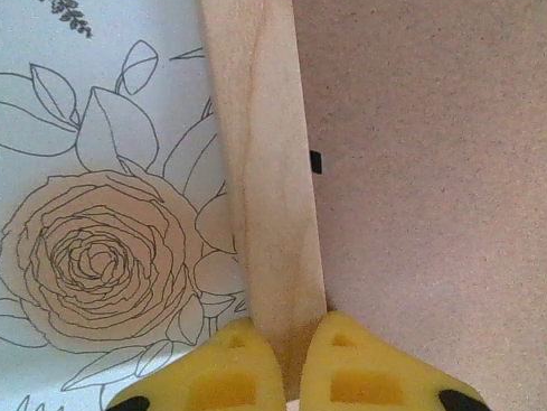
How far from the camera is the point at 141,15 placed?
80mm

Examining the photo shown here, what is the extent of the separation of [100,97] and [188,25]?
22 millimetres

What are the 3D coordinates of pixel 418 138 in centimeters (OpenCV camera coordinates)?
(3.3, -1.5, 9.7)

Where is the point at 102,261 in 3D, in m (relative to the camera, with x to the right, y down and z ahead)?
(-0.036, 0.012, 0.092)

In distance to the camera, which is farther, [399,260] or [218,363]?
[399,260]

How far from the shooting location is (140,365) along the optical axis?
100mm

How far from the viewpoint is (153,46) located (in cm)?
8.2

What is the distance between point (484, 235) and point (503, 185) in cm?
1.3

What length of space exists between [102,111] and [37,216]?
25 mm

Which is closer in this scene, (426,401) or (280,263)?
(426,401)

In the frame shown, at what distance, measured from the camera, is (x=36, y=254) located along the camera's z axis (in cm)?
8.9

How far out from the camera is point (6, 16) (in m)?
0.076

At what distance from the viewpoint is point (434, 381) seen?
67mm

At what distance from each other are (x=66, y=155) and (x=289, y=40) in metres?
0.048

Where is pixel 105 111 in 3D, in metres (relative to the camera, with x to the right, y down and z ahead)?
(-0.032, -0.018, 0.084)

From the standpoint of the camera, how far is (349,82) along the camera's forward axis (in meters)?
0.090

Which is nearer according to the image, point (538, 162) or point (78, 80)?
point (78, 80)

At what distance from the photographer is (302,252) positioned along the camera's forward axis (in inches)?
3.52

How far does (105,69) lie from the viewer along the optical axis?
82 mm

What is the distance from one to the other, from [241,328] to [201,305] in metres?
0.015

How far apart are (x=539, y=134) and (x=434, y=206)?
31mm
